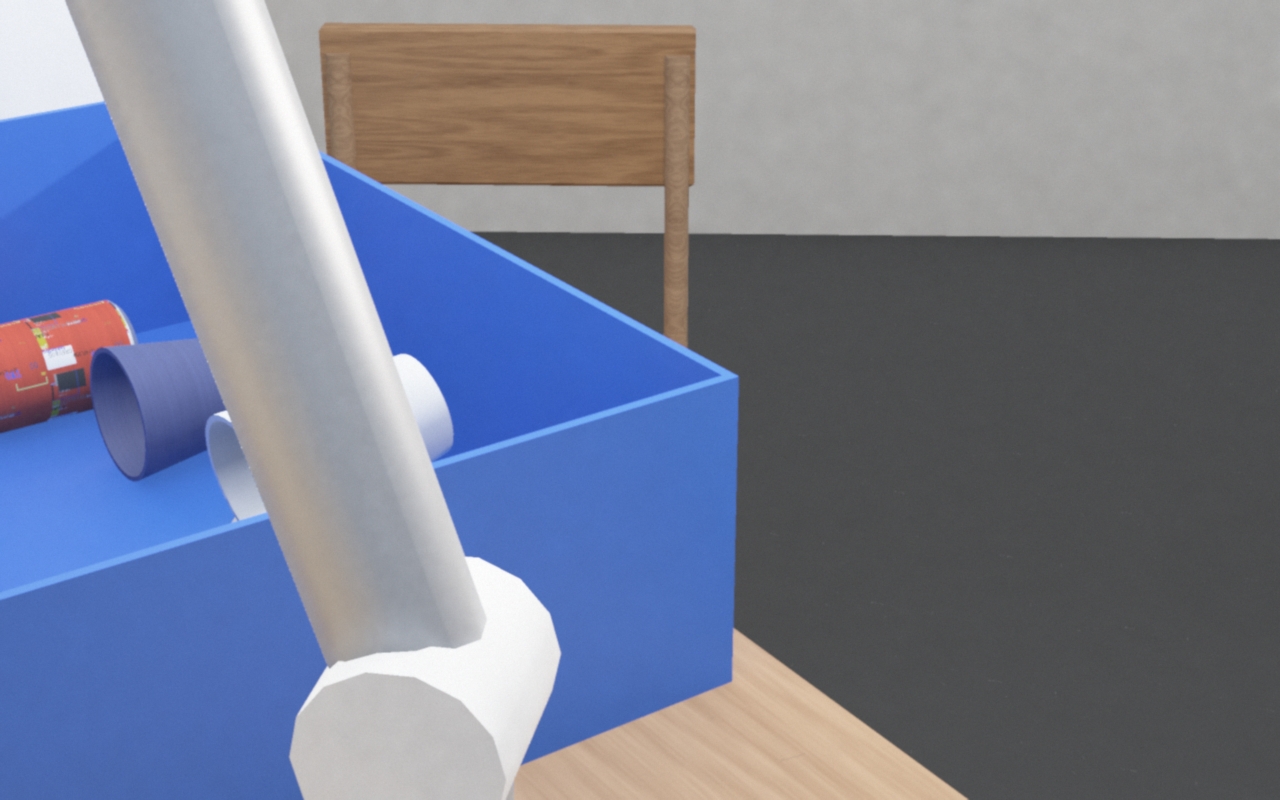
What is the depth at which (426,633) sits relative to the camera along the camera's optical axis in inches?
26.95

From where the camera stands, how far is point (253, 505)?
1049 mm

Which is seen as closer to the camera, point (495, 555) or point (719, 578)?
point (495, 555)

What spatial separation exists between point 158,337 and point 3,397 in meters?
0.189

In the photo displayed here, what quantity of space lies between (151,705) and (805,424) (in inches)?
101.86

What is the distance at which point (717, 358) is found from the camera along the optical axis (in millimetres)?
3668

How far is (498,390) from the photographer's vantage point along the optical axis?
120.5cm

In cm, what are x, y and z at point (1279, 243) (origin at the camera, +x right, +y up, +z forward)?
(124.6, 30.5, 417.6)

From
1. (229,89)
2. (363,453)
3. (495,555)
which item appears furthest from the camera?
(495,555)

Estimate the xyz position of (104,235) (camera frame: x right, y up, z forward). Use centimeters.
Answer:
(-36.3, 11.2, 145.4)

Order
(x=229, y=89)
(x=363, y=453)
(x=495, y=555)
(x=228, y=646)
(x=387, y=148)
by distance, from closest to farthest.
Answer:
(x=229, y=89) → (x=363, y=453) → (x=228, y=646) → (x=495, y=555) → (x=387, y=148)

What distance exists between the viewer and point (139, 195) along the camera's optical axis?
1459mm

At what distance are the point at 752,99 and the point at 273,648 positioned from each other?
10.794 ft

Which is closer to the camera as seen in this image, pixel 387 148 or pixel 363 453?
pixel 363 453

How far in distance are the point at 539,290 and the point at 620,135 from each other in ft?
4.298

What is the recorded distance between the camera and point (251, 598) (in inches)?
35.31

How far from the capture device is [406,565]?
67.7cm

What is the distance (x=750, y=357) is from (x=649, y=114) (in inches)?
50.87

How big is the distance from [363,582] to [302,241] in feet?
0.364

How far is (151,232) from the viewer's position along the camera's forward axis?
58.04 inches

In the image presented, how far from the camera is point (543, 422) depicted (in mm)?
1172

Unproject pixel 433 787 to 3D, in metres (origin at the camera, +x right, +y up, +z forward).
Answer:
(-0.066, -0.124, 0.686)
